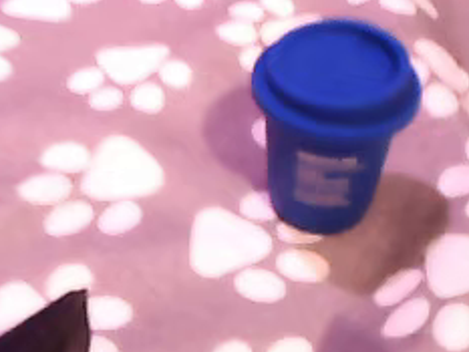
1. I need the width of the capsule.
3.2 cm
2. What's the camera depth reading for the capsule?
18.2 cm
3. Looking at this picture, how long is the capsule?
4.7 cm
